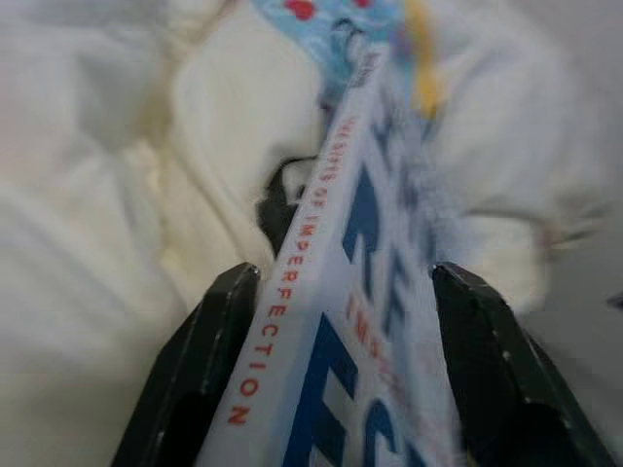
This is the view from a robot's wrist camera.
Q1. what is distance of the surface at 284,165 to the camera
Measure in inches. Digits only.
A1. 6

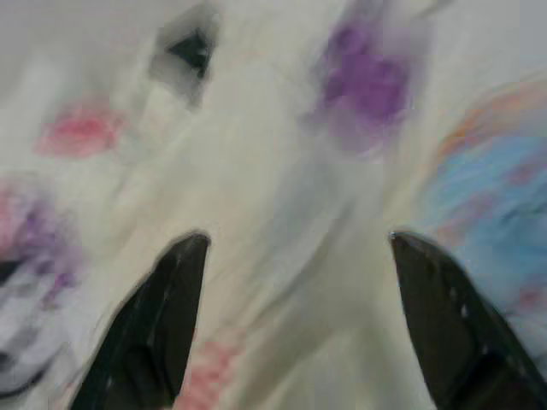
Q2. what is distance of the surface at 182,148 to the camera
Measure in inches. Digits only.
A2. 11

